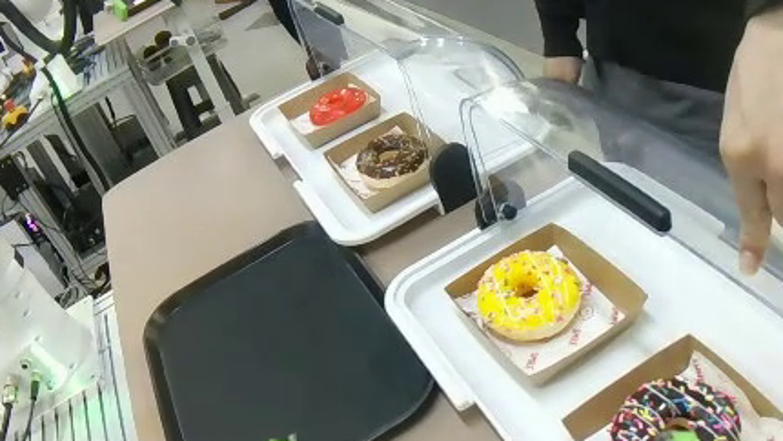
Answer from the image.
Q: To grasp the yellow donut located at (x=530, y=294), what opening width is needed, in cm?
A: Best guess: 9.2 centimetres.
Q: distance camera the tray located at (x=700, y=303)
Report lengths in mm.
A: Its depth is about 556 millimetres.
